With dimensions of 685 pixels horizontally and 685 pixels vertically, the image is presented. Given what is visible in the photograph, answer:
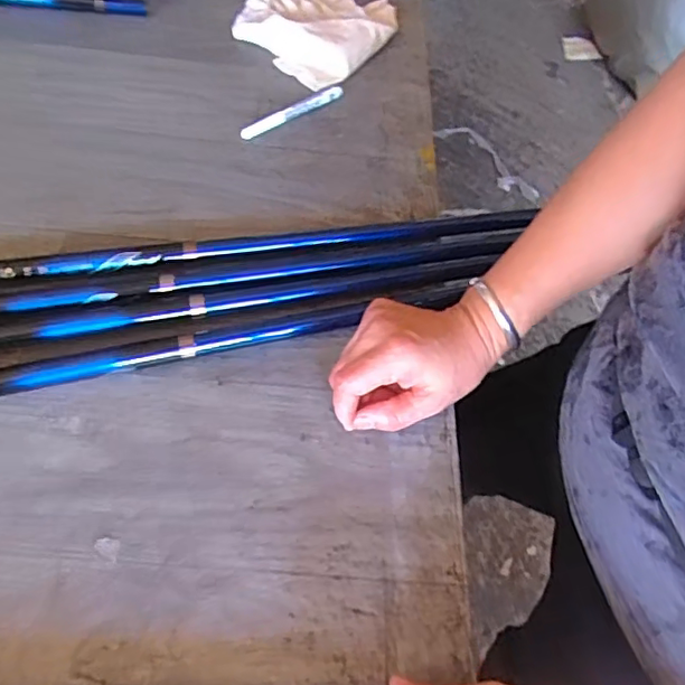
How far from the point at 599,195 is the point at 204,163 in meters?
0.35

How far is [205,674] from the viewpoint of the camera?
36.4 cm

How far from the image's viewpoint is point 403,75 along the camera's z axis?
0.67 metres

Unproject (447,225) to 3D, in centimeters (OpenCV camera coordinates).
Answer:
(9.1, -10.3, 54.0)

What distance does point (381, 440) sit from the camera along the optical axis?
443 millimetres

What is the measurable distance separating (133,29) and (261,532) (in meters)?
0.56

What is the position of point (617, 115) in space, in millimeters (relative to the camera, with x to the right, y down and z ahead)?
(854, -708, 1918)

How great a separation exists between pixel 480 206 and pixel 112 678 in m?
1.51

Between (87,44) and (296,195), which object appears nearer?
(296,195)

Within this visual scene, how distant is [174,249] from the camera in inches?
19.14

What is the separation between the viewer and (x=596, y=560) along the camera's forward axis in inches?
14.72

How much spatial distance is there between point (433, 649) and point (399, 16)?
2.095ft

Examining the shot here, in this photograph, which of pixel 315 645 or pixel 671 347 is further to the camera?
pixel 315 645

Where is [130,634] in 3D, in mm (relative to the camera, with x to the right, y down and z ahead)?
(-121, 165, 369)

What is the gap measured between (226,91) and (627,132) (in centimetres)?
39.6

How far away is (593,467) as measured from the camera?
0.37 m

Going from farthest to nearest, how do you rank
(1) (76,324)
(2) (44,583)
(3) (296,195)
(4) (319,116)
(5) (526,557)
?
(5) (526,557), (4) (319,116), (3) (296,195), (1) (76,324), (2) (44,583)

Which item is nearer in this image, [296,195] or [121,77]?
[296,195]

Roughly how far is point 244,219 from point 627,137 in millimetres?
300

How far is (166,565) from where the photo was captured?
0.39m

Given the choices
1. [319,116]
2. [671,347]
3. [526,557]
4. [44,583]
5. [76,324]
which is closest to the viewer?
[671,347]

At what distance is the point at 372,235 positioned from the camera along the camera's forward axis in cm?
52.4

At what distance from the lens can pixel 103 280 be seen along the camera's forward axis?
467 millimetres
